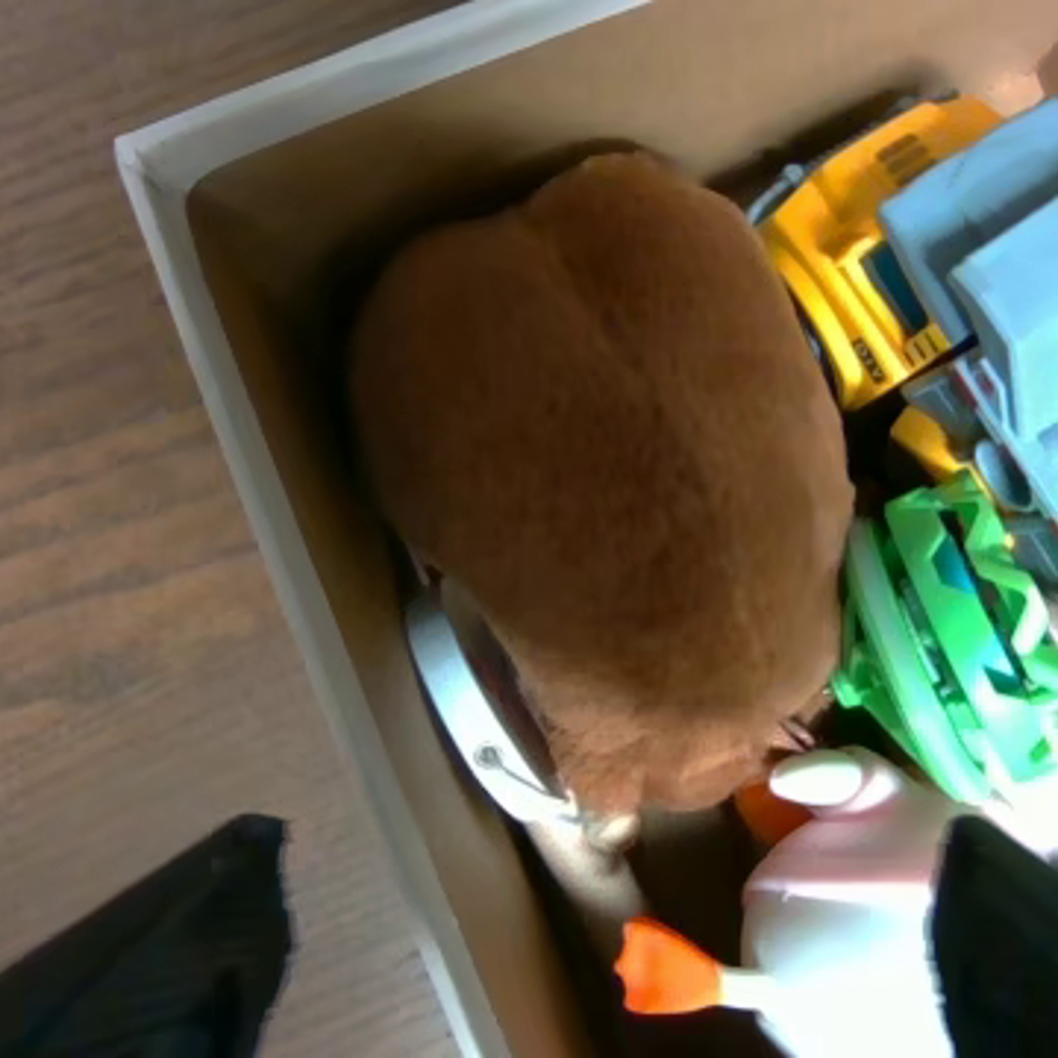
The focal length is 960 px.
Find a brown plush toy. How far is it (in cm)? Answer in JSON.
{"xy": [598, 421], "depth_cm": 13.1}
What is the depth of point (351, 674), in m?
0.117
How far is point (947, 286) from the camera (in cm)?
15.3
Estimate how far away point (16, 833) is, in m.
0.211
